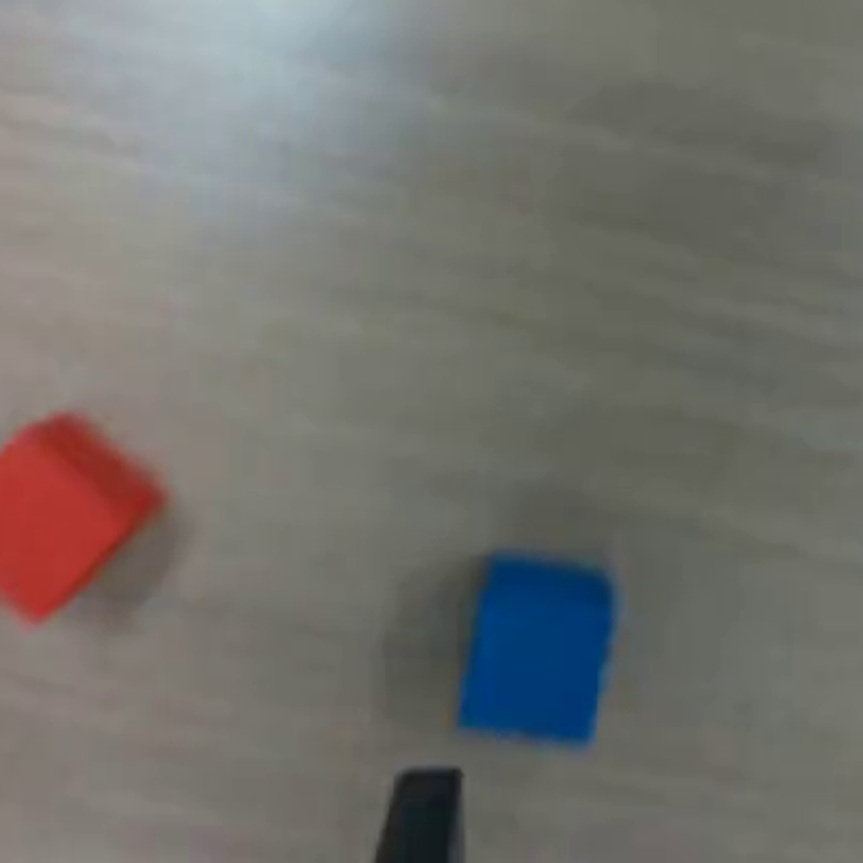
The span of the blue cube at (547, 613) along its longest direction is 3cm.
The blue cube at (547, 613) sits 24cm from the camera.
